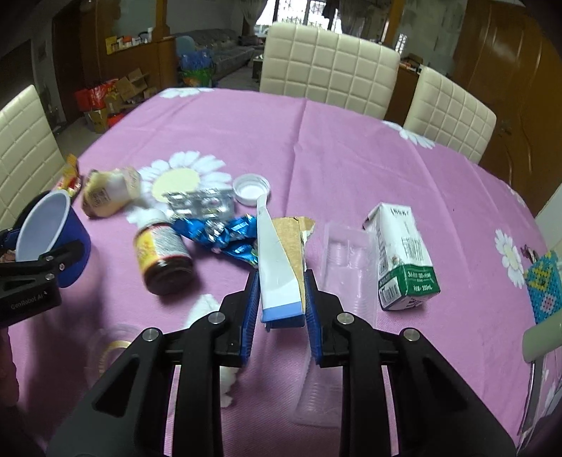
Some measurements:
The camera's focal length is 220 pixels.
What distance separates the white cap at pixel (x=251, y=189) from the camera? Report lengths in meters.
~0.239 m
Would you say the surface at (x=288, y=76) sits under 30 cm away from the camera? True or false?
false
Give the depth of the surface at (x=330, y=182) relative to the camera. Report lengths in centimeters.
~27.0 cm
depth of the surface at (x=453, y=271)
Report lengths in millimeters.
~211 mm
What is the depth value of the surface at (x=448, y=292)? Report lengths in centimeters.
~19.2 cm
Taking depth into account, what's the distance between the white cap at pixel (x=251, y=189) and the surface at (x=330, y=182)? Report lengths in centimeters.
~10.2 cm
